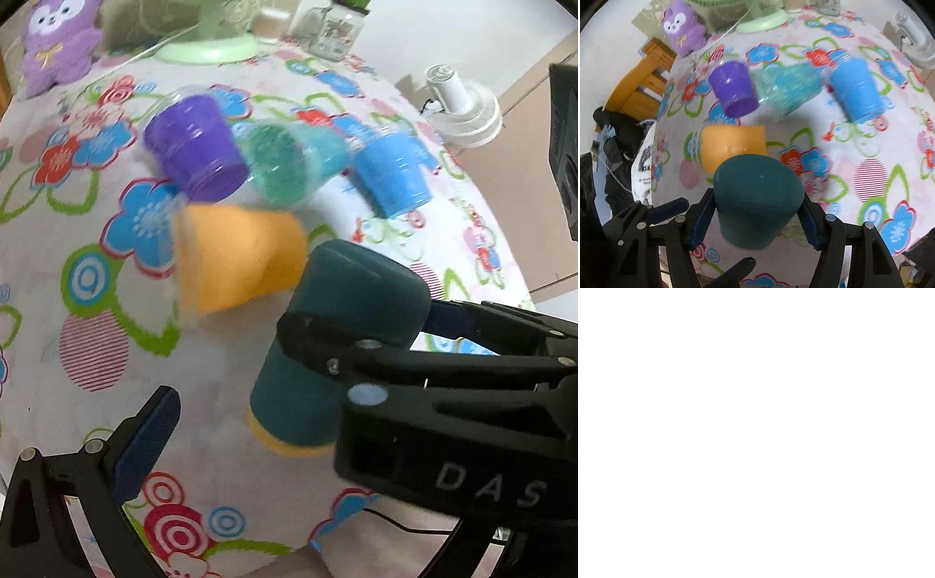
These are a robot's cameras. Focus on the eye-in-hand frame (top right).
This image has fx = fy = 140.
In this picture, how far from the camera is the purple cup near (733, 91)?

7.2 in

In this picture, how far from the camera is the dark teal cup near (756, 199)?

3.1 in

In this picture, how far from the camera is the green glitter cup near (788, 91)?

6.0 in

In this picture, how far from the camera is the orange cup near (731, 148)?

5.9 in

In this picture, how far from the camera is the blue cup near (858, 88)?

5.0 in

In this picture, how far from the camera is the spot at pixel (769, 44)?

10.6 in

